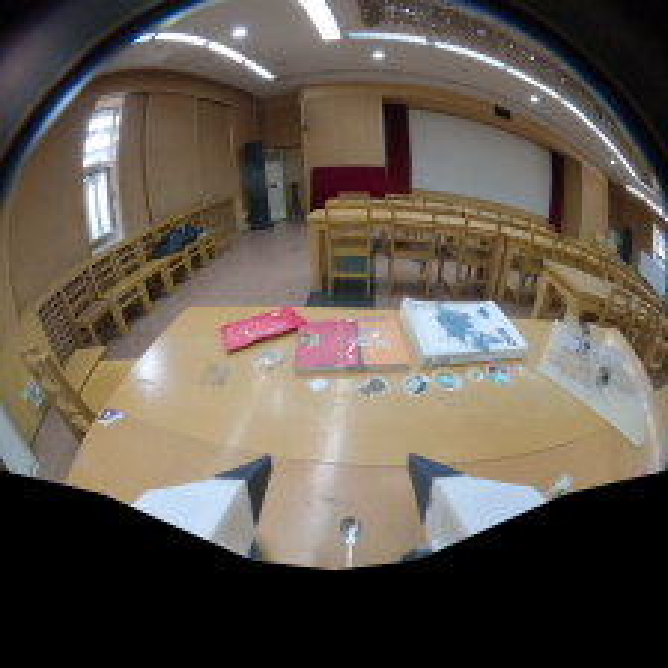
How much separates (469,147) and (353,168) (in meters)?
3.204

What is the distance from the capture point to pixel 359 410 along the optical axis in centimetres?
43.1

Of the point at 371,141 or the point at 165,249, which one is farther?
the point at 371,141

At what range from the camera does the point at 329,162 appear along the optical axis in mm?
4923

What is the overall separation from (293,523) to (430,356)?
15.41 inches

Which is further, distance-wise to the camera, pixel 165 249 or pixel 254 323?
pixel 165 249

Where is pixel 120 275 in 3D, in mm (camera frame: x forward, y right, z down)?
(2191, -2483, -700)

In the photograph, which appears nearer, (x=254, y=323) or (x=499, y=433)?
(x=499, y=433)

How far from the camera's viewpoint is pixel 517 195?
4872 millimetres

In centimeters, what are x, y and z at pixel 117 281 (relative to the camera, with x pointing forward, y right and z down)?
(217.9, -251.8, -63.0)

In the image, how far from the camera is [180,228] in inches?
112.76

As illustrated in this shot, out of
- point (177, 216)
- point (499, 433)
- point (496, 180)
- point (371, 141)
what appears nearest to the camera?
point (499, 433)

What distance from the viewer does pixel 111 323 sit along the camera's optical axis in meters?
2.187

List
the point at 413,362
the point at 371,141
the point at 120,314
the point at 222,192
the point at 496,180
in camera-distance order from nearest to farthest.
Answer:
the point at 413,362 → the point at 120,314 → the point at 222,192 → the point at 371,141 → the point at 496,180

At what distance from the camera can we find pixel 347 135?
447.5 cm

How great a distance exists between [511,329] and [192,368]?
0.776 metres

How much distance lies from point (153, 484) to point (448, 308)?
0.756m

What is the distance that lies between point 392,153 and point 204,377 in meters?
6.575

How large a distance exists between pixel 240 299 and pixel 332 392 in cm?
221.8

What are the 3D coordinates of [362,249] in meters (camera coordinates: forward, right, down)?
(2.110, 0.238, -0.734)

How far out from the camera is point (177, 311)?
232.3 centimetres

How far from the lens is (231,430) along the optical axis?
0.396 meters

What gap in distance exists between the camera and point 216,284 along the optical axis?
2791mm
